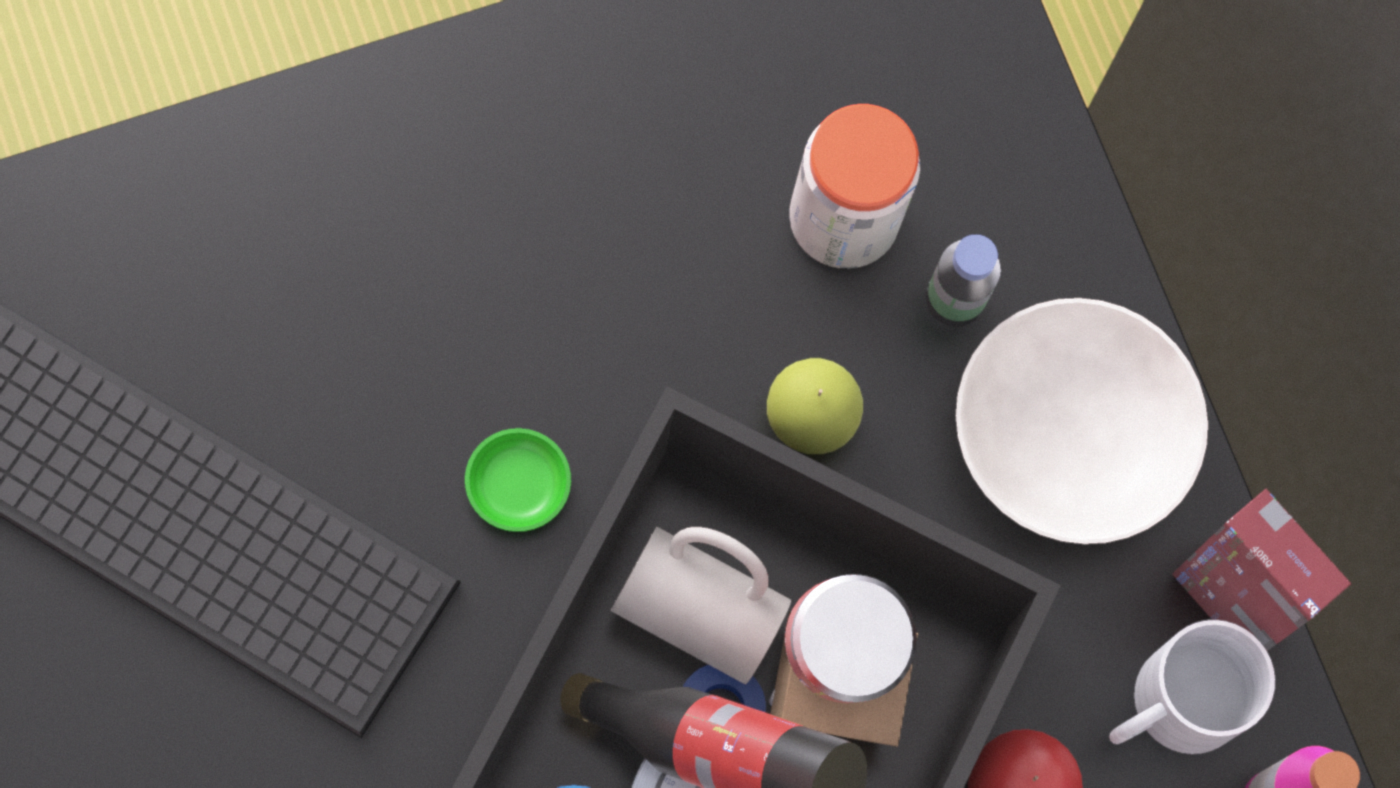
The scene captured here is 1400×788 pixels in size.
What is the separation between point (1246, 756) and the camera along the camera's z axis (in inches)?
81.07

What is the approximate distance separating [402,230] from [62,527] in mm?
327

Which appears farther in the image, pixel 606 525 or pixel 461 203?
pixel 461 203

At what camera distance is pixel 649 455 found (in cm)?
196.9

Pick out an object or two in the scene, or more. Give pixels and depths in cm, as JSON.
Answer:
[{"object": "jar", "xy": [854, 186], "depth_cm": 201.1}, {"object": "bowl", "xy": [517, 479], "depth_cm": 207.7}]

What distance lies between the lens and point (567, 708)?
1.989 metres

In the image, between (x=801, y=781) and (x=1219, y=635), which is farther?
(x=1219, y=635)

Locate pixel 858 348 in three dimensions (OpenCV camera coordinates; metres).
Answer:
(0.116, -0.033, 2.123)

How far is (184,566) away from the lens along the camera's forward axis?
2.033 meters

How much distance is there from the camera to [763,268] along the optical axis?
7.005 feet

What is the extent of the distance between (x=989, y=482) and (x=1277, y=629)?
0.230m

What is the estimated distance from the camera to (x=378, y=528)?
2.066 m

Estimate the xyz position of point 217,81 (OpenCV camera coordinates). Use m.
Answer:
(-0.503, -0.326, 3.018)

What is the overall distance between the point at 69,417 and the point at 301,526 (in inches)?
7.24

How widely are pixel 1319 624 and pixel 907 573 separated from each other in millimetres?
925

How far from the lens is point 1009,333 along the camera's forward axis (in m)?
2.092

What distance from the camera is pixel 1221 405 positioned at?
293.9 centimetres
